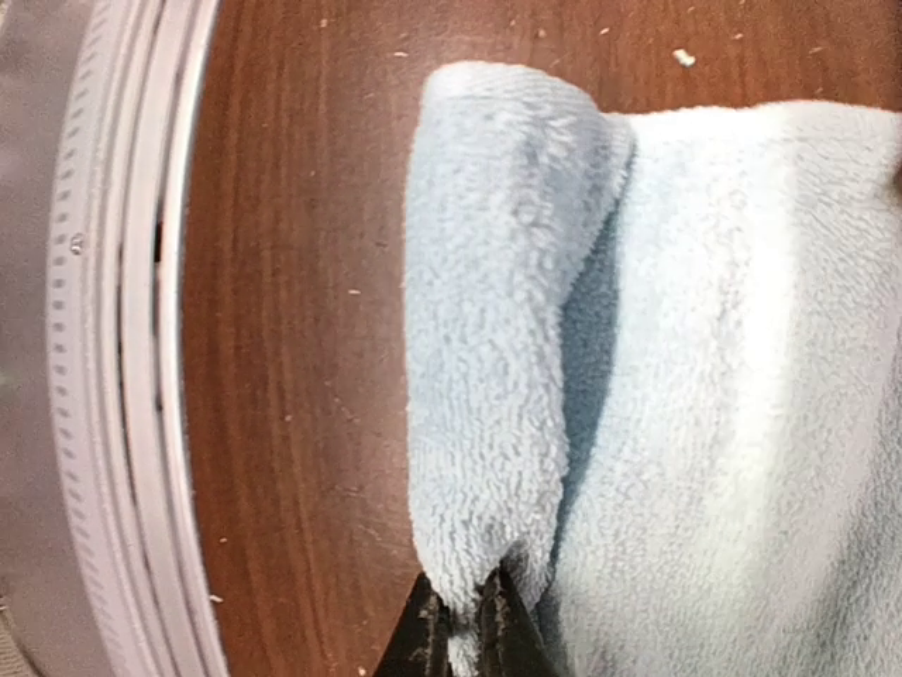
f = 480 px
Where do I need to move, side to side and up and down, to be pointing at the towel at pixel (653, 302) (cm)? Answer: 3.5 centimetres to the right / 5.9 centimetres up
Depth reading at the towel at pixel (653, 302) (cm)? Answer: 8.5 centimetres
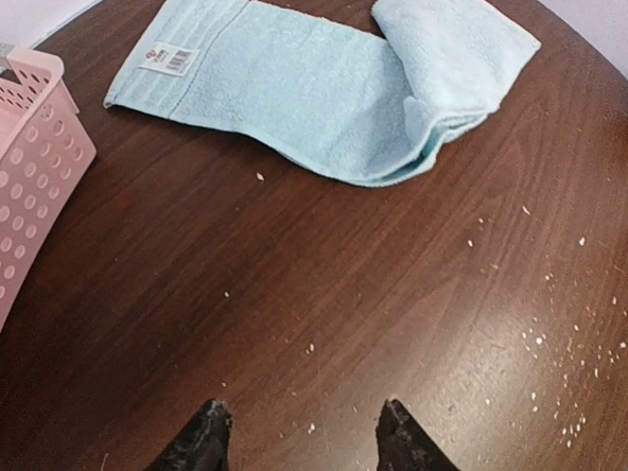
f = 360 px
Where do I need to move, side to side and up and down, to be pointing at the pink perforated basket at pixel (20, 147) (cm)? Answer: 15.0 centimetres to the left / 6.8 centimetres up
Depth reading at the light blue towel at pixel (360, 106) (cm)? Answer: 25.5 centimetres
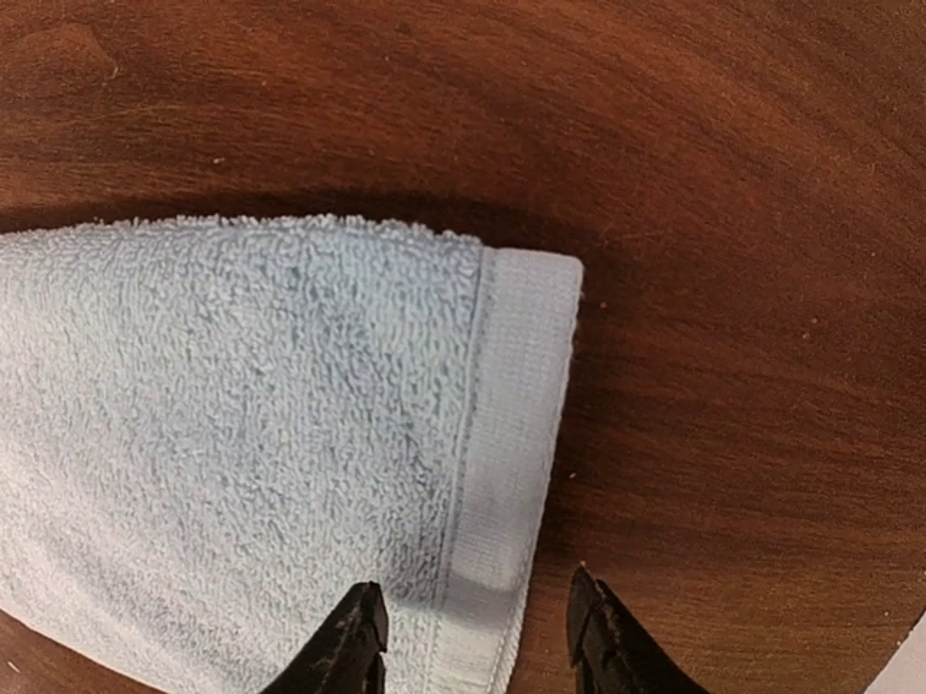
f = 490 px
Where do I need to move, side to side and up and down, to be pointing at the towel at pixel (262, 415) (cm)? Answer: 4.4 centimetres to the left / 3.6 centimetres up
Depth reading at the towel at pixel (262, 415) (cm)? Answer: 9.3 centimetres
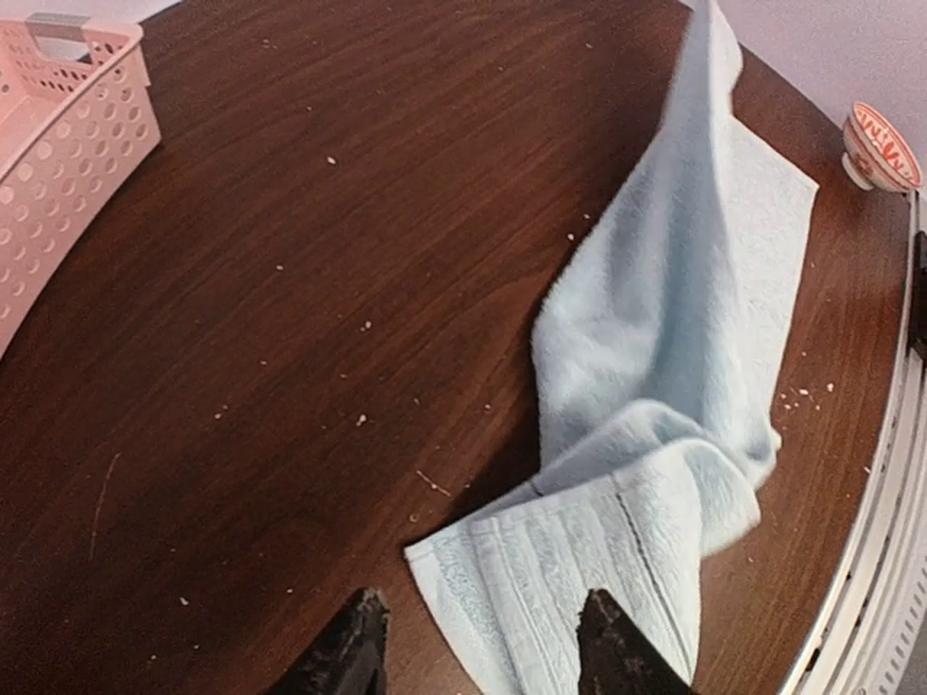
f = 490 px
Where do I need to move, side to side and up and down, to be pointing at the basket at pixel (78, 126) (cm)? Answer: 21.0 centimetres to the left / 12.7 centimetres up
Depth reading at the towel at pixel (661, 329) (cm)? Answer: 25.7 centimetres
